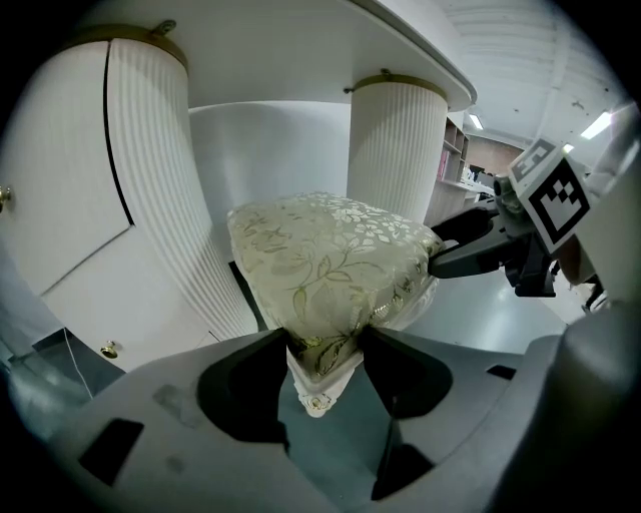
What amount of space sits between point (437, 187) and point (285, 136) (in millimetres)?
1213

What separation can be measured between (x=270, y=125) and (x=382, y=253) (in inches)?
25.39

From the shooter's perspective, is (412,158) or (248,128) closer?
(412,158)

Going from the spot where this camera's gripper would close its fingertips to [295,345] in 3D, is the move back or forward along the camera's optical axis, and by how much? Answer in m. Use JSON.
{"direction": "back", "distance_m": 0.028}

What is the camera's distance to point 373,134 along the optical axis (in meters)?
0.303

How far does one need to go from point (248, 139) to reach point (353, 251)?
61.5 centimetres

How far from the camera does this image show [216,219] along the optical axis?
53.5cm

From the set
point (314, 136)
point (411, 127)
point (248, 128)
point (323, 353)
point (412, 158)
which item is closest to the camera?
point (323, 353)

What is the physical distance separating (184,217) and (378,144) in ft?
1.400

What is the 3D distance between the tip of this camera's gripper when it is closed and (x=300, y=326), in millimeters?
35

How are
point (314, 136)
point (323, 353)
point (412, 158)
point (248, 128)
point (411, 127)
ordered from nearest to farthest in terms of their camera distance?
point (323, 353) < point (411, 127) < point (412, 158) < point (248, 128) < point (314, 136)

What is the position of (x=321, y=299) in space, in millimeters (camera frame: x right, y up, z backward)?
(-2, -28, -94)

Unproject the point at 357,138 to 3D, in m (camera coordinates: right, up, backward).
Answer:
(0.089, 0.313, -0.340)

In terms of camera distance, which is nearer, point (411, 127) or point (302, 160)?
point (411, 127)

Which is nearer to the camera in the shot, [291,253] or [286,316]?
[286,316]

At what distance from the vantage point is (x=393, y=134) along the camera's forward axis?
27.8 centimetres

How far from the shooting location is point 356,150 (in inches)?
14.22

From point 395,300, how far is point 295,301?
2.82 inches

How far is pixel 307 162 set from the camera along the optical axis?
611 millimetres

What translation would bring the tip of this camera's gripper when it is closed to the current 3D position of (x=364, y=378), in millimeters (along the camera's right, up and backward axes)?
(108, -299, -248)

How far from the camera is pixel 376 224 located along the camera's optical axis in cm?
14.2

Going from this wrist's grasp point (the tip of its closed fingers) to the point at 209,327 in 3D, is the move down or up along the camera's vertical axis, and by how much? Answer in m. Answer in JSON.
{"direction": "down", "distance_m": 0.083}

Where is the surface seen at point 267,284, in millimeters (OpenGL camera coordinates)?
(-40, -21, -105)

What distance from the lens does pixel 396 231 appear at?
13.8cm

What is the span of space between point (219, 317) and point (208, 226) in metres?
0.187

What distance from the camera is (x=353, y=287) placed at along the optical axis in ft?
0.325

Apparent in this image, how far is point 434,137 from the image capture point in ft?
0.871
